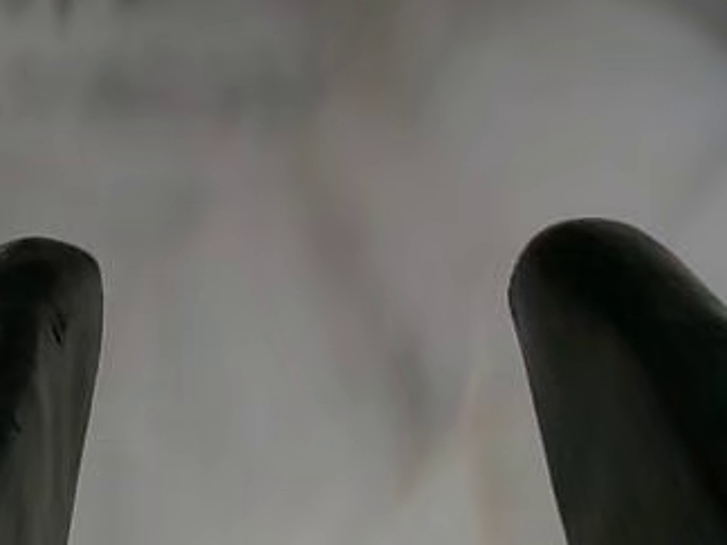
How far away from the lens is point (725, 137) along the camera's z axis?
777mm

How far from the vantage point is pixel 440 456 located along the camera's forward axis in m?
0.713

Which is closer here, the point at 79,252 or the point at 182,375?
the point at 79,252

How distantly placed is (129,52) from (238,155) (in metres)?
0.176

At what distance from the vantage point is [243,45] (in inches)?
33.36

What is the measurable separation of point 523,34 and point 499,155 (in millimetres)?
115

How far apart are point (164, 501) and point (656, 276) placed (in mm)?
714

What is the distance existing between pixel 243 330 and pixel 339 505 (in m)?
0.165

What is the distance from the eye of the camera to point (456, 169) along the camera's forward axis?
2.564ft

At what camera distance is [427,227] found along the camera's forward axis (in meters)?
0.772

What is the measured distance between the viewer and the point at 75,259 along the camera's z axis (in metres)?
0.091

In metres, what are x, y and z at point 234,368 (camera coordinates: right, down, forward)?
(-0.110, 0.081, 0.767)

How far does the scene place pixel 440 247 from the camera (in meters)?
0.767

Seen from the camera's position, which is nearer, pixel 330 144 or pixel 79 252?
pixel 79 252

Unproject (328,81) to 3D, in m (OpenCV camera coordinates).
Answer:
(-0.032, -0.174, 0.819)

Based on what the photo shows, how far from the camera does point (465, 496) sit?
69.6 centimetres

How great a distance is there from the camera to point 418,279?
2.499 feet

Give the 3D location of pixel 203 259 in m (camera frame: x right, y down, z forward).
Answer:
(-0.143, -0.012, 0.794)

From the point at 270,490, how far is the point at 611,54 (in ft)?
1.526

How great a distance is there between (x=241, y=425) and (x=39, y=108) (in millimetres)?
391
